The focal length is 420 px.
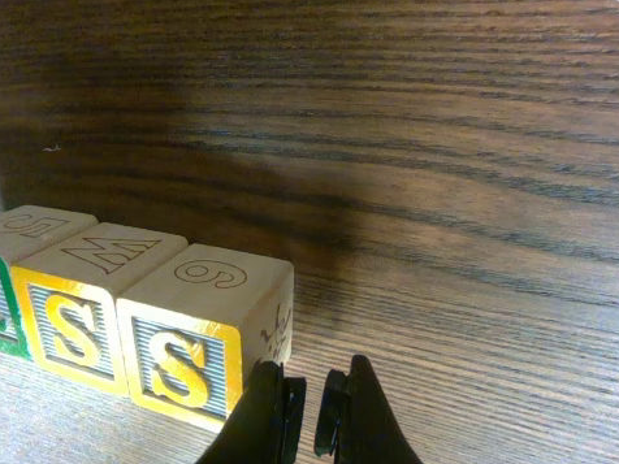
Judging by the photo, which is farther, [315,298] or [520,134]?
[315,298]

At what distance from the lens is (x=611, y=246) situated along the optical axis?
3.28 inches

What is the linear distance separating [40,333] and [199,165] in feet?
0.19

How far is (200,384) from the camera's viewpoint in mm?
89

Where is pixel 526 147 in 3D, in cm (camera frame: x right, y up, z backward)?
(4.1, 1.6, -8.1)

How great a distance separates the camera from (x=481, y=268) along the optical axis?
0.303 feet

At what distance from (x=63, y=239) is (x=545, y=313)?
11.8cm

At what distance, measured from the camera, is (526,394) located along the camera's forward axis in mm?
100

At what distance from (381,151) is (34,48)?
94mm

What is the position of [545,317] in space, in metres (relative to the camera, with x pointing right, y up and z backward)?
(0.050, -0.018, -0.092)

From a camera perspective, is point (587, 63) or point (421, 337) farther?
point (421, 337)

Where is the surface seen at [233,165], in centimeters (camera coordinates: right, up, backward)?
(-1.8, 1.6, -10.1)

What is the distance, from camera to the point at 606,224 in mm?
82

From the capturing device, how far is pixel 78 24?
100 millimetres

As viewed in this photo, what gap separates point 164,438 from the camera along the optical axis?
151 millimetres

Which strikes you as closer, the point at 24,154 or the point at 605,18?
the point at 605,18

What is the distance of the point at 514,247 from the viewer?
0.09 meters

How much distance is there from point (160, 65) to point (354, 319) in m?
0.08

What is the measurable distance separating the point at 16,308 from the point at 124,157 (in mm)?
46

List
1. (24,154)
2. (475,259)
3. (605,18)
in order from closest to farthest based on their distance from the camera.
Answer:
(605,18) < (475,259) < (24,154)

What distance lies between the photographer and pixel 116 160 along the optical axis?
0.11 m

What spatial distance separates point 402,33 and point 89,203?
0.10 m

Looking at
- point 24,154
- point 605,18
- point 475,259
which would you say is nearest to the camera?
point 605,18
